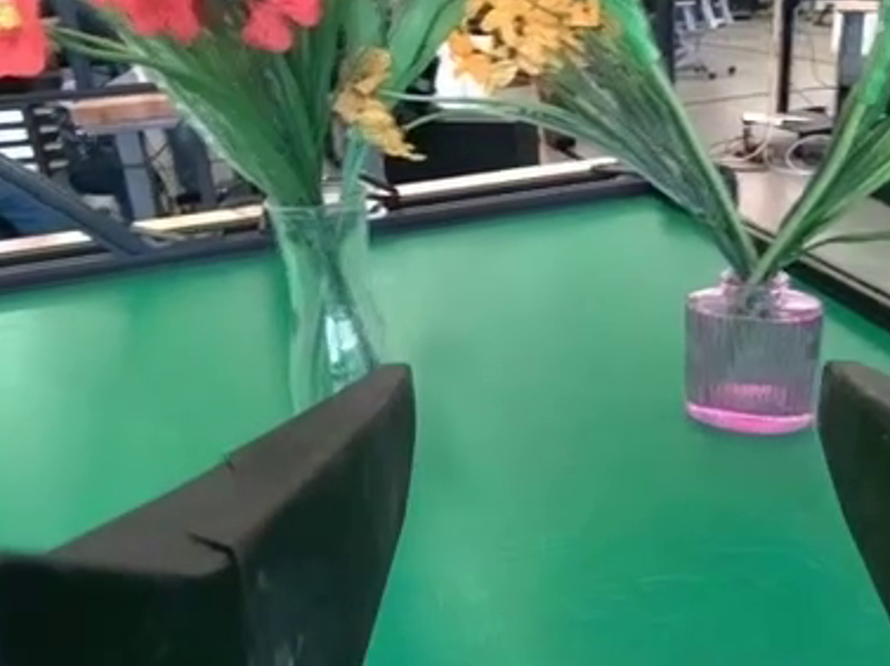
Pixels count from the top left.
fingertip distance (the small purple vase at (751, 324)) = 11 in
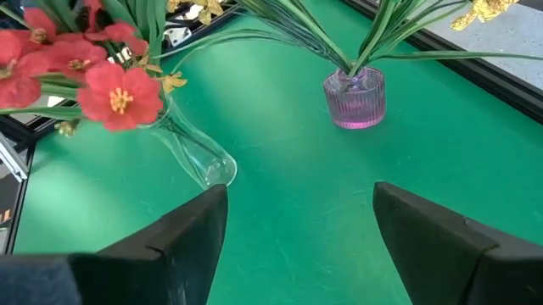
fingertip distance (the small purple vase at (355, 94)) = 9 in
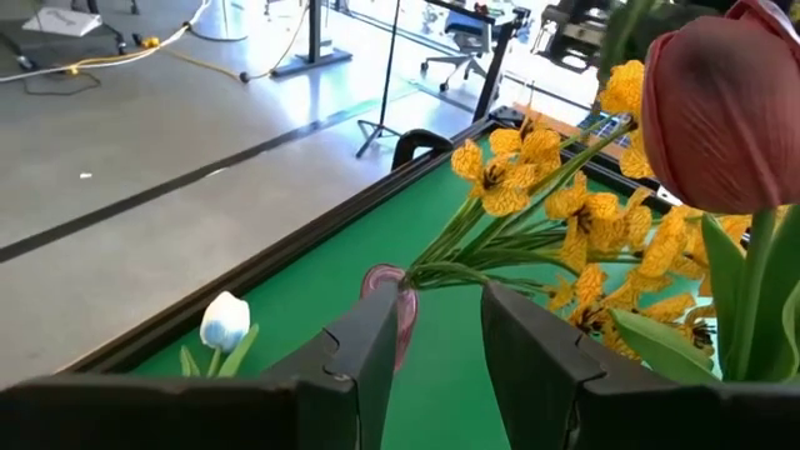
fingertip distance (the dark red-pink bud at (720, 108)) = 3 in
